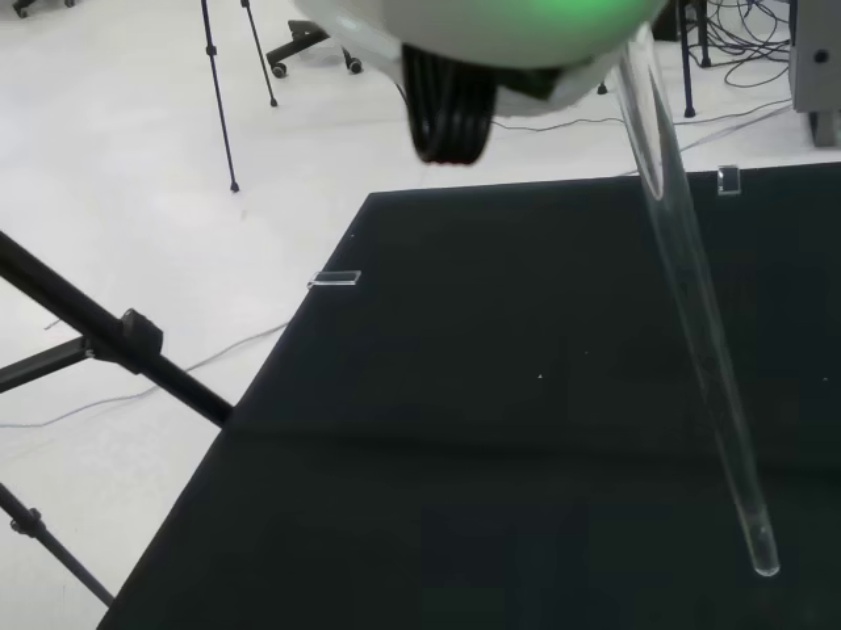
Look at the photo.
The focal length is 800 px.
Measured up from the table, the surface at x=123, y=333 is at 8.6 cm.
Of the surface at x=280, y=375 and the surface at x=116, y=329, the surface at x=280, y=375 is lower.
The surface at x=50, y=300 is 13.0 cm above the table.
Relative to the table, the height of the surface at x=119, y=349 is 7.9 cm.
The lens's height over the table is 38.6 cm.
